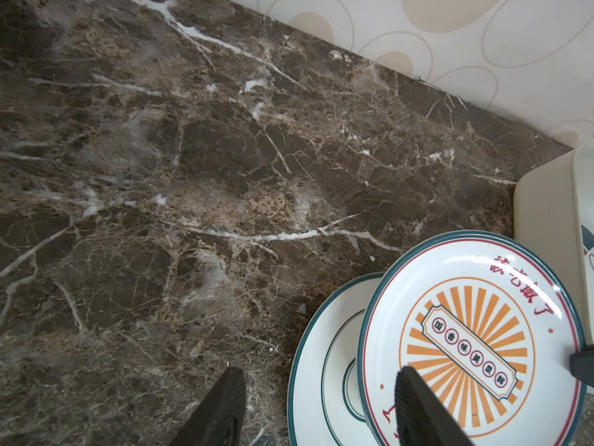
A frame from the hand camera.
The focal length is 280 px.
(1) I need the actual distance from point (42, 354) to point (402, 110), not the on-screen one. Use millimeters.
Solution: 372 millimetres
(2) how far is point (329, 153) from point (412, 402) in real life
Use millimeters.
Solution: 230 millimetres
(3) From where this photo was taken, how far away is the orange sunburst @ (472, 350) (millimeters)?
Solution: 205 millimetres
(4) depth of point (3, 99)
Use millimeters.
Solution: 210 millimetres
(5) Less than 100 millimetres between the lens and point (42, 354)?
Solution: No
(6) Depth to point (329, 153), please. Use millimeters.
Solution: 277 millimetres
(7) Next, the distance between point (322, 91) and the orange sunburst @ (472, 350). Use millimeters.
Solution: 263 millimetres
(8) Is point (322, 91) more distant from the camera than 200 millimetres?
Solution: Yes
